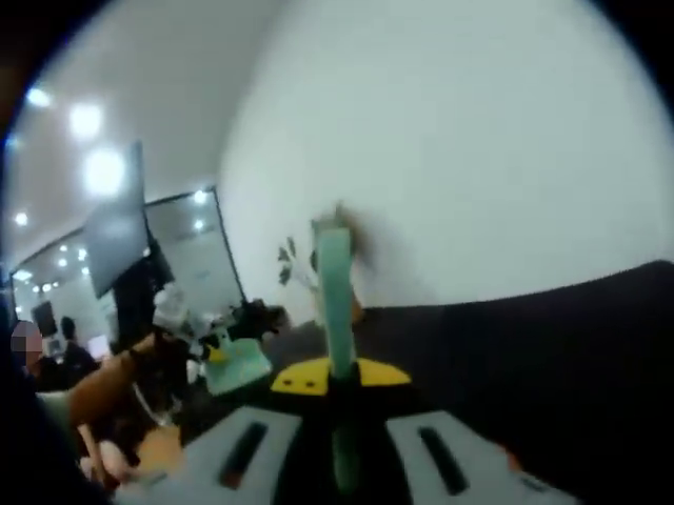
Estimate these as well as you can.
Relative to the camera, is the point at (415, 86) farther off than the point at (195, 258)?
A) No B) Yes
A)
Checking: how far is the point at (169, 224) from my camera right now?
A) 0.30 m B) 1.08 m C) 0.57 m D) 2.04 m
D)
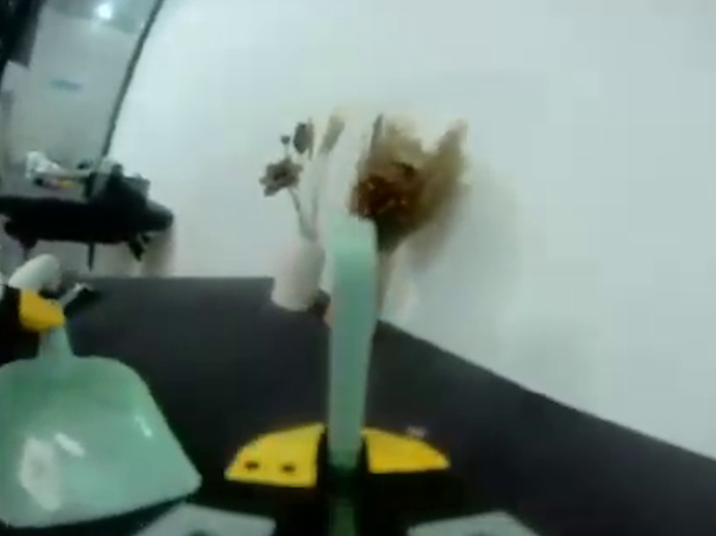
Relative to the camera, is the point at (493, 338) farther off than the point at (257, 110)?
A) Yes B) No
B)
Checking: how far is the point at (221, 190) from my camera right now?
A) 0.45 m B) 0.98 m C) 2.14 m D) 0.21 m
B)
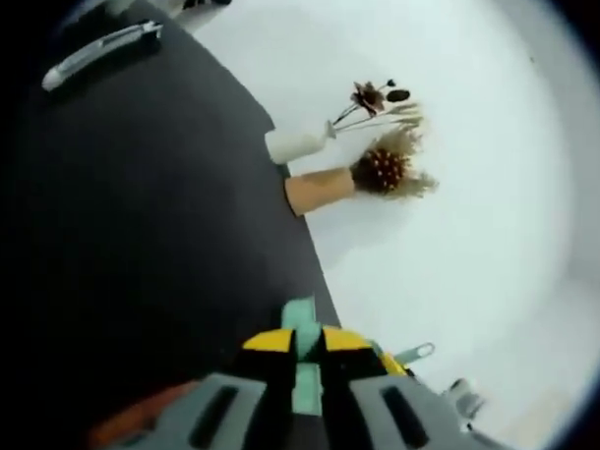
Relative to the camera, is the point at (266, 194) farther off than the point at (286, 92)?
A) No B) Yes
A)
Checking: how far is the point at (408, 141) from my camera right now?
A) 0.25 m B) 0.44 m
B)
